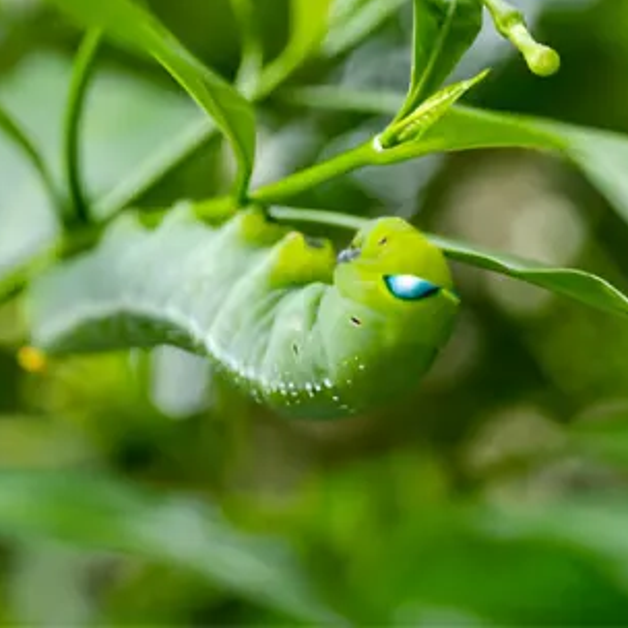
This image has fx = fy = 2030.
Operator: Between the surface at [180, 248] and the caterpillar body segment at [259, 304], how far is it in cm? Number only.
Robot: 1.8
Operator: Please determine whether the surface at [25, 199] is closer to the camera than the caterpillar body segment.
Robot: no
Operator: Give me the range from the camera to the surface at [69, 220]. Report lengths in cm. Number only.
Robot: 26.2
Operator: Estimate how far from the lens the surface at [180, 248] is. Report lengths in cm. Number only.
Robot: 23.6
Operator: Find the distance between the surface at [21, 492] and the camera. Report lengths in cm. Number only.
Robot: 30.9
